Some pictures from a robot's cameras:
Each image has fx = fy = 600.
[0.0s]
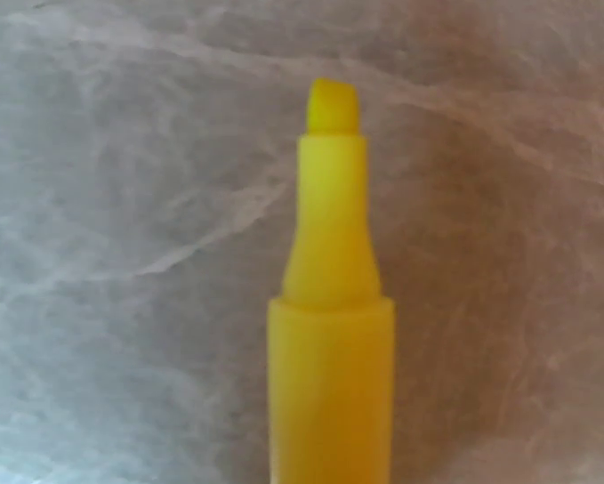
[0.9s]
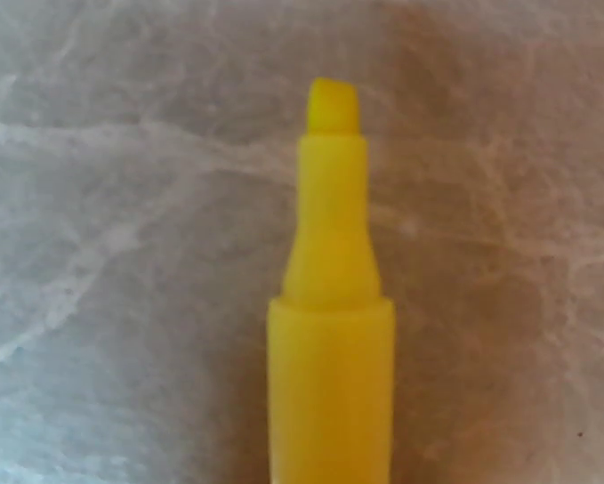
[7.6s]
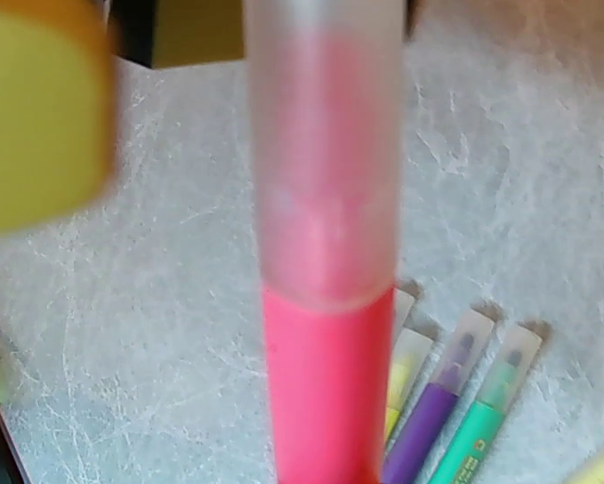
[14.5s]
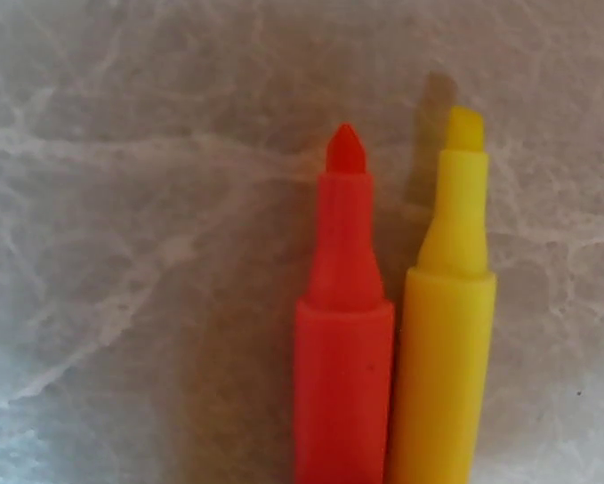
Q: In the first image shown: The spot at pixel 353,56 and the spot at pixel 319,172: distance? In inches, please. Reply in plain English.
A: I'd say 1.6 inches.
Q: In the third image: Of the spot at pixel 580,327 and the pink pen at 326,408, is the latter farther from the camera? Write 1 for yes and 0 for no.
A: 0
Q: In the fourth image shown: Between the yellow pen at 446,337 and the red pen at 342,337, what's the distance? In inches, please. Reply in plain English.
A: Roughly 0.7 inches.
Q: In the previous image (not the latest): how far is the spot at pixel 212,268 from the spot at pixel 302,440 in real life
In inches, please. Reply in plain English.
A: 11.3 inches or so.
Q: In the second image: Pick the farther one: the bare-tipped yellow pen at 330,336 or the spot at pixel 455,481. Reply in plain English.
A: The spot at pixel 455,481 lies farther out.
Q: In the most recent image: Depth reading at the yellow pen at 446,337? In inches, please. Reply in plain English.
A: 3.5 inches, roughly.
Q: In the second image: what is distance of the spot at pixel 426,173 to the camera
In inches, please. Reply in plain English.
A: Maybe 3.5 inches.
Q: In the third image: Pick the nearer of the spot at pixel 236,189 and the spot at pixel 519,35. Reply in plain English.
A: It's the spot at pixel 519,35.
